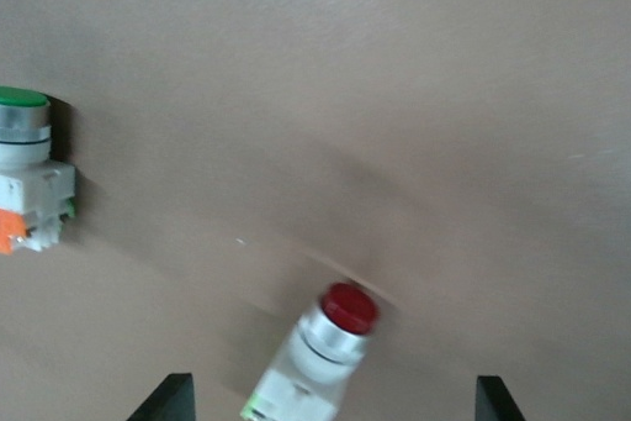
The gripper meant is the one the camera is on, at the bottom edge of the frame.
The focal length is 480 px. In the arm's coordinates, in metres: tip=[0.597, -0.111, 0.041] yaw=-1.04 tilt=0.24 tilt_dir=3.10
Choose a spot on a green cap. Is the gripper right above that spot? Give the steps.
Green cap: pixel (10, 96)
Going straight down, the gripper lands at: (346, 363)
Gap right in the image ≈ -0.132 m
Gap up in the image ≈ 0.103 m
Image right, in the arm's axes = (cos(yaw), sin(yaw)) = (cos(-1.04), sin(-1.04)) = (0.506, -0.862)
Image up, in the arm's axes = (-sin(yaw), cos(yaw)) = (0.862, 0.506)
Move = gap right × image right + gap up × image up = -0.132 × (0.506, -0.862) + 0.103 × (0.862, 0.506) = (0.022, 0.166) m
New position = tip + move = (0.597, -0.111) + (0.022, 0.166) = (0.619, 0.055) m
Length of the move = √(0.022² + 0.166²) = 0.167 m
Lined up (within 0.02 m)? 0.167 ≥ 0.02, so no
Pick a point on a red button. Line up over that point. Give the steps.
Red button: pixel (317, 364)
Going straight down, the gripper lands at: (346, 363)
Gap right in the image ≈ -0.012 m
Gap up in the image ≈ 0.000 m
Image right, in the arm's axes = (cos(yaw), sin(yaw)) = (cos(-1.04), sin(-1.04)) = (0.506, -0.862)
Image up, in the arm's axes = (-sin(yaw), cos(yaw)) = (0.862, 0.506)
Move = gap right × image right + gap up × image up = -0.012 × (0.506, -0.862) + 0.000 × (0.862, 0.506) = (-0.006, 0.010) m
New position = tip + move = (0.597, -0.111) + (-0.006, 0.010) = (0.591, -0.101) m
Length of the move = √((-0.006)² + 0.010²) = 0.012 m
Lined up before the move (within 0.02 m)? 0.012 < 0.02, so yes
